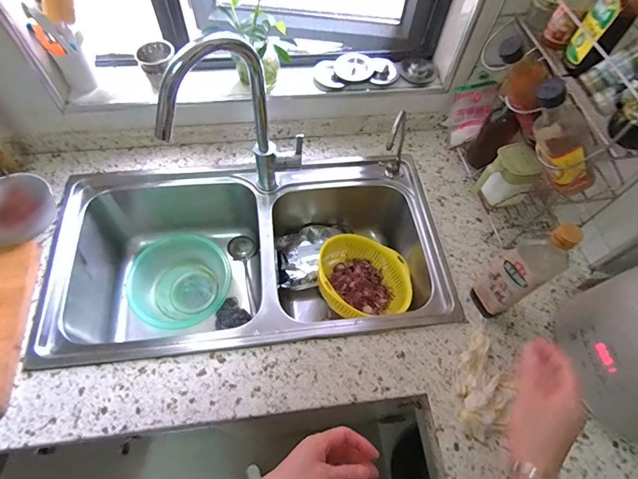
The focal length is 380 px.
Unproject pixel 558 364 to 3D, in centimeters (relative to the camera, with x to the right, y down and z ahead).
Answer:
(26.3, 13.7, 41.9)

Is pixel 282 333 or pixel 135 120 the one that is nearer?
pixel 282 333

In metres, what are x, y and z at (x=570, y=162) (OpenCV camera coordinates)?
(0.366, -0.111, 0.556)

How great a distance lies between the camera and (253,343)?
2.136 feet

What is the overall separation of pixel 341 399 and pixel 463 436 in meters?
0.195

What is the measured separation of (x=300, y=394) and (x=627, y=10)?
2.337 ft

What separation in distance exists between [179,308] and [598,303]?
2.711 ft

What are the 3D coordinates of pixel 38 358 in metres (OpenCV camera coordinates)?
(-0.458, 0.194, 0.615)

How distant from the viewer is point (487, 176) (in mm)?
718

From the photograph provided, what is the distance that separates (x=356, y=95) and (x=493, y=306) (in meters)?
0.520

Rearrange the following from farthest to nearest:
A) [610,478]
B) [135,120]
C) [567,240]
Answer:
1. [135,120]
2. [610,478]
3. [567,240]

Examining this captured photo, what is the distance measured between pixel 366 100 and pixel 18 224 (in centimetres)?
73.0

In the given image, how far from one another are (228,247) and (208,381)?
37.3cm

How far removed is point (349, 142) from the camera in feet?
2.925

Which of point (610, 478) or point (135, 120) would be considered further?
point (135, 120)

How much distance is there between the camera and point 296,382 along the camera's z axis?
0.620 m

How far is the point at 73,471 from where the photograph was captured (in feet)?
3.171

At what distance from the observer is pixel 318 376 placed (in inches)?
24.66

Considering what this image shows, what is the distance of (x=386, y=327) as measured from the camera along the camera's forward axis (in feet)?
2.206

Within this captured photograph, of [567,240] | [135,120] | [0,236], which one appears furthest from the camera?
[135,120]

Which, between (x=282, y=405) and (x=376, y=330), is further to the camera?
(x=376, y=330)

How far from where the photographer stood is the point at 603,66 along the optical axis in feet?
1.782

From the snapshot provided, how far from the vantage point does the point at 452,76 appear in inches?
31.96
